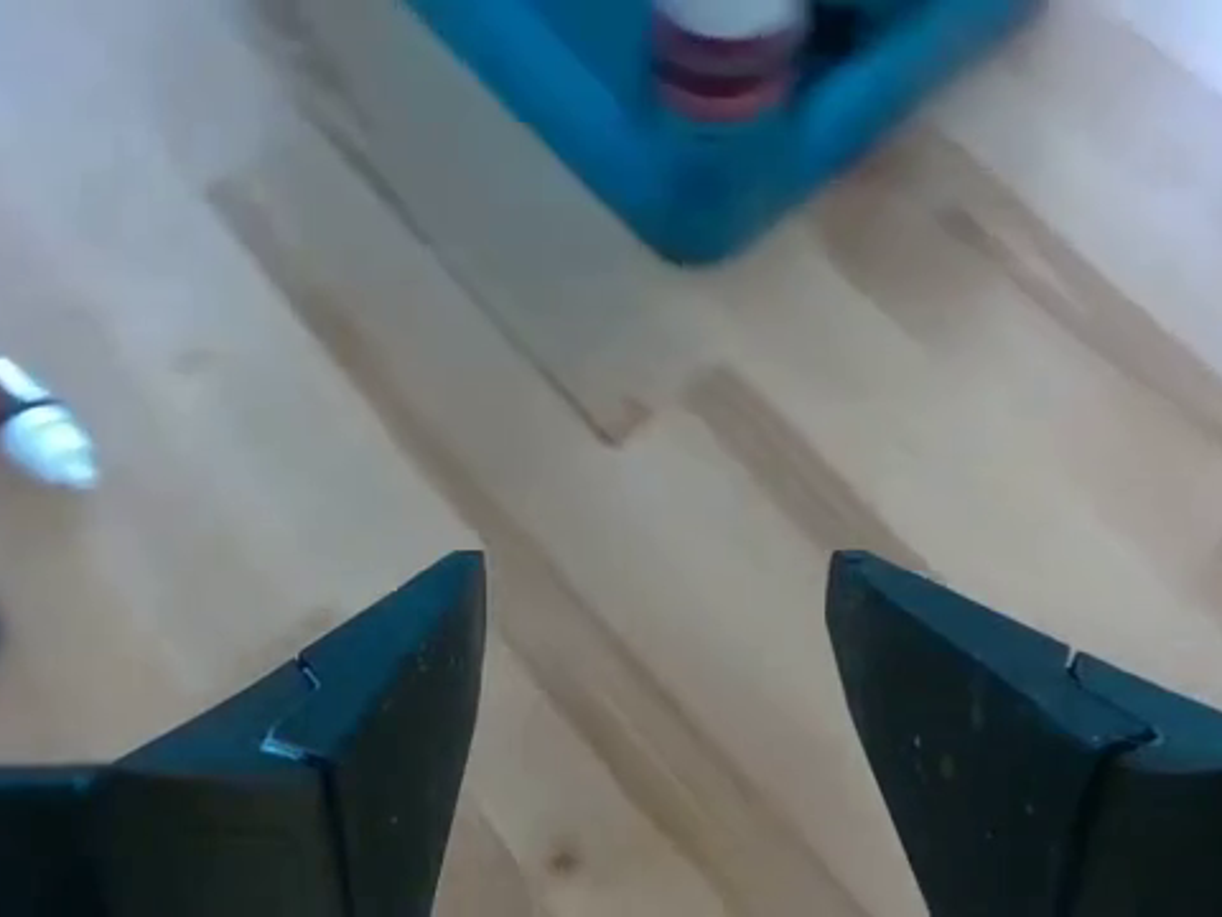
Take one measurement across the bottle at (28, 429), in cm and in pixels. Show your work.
Actual size ≈ 2.0 cm
Endpoints: (3, 452), (58, 403)
Size in the image = √((58 - 3)² + (452 - 403)²) = 74 px
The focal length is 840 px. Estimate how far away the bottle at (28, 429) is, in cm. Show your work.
Distance from the camera = focal length · actual size / size in the image = 840 · 2.0 / 74 = 22.7 cm
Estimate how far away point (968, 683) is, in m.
0.074
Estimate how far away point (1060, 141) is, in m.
0.258
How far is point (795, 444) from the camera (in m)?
0.235
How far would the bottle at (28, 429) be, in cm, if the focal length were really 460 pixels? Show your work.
Distance from the camera = focal length · actual size / size in the image = 460 · 2.0 / 74 = 12.4 cm
